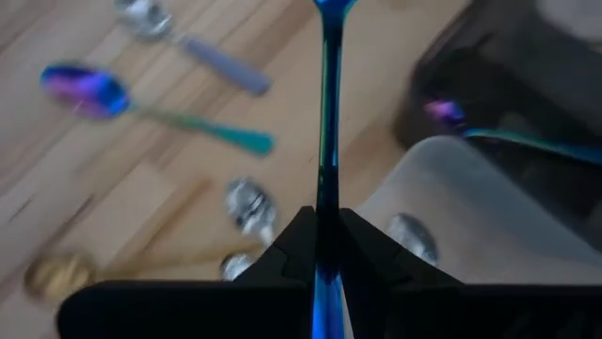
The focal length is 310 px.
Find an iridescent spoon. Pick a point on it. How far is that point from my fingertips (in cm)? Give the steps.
Where the fingertips would meet: pixel (331, 225), depth ≈ 11.0 cm
Iridescent spoon: pixel (82, 85), depth ≈ 25.5 cm
Ahead = object depth - fingertip depth = 25.5 - 11.0 = 14.5 cm
Right of the fingertips ≈ -19.7 cm
Down from the fingertips ≈ -9.3 cm
Total distance = √(ahead² + right² + down²) = √(14.5² + (-19.7)² + (-9.3)²) = 26.2 cm
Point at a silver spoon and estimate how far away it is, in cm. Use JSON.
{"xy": [143, 15], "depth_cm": 28.0}
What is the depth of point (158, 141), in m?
0.27
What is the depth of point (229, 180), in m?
0.27
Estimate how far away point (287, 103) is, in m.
0.28
